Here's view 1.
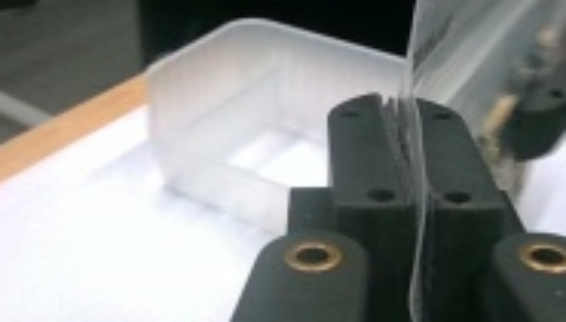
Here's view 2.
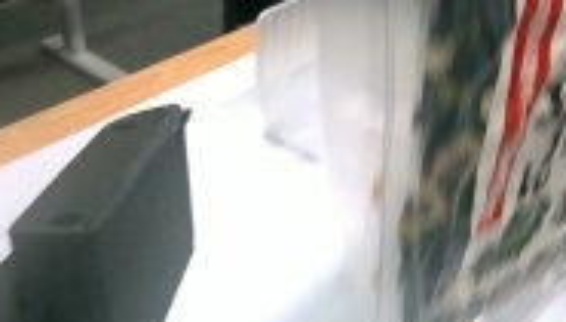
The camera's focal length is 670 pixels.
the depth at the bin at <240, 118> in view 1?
~21.2 in.

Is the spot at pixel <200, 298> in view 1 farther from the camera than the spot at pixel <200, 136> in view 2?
No.

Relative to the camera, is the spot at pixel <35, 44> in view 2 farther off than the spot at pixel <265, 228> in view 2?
Yes.

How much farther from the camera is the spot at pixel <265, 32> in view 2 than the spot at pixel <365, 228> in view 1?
15.8 in.

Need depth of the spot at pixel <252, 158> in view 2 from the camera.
~19.6 in.

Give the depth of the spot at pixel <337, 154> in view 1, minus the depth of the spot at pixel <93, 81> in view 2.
-72.8 in.

